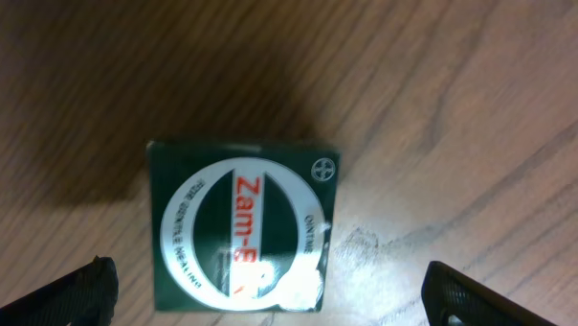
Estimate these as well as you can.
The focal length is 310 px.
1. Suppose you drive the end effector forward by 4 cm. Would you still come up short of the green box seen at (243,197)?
No
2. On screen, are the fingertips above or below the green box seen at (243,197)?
Below
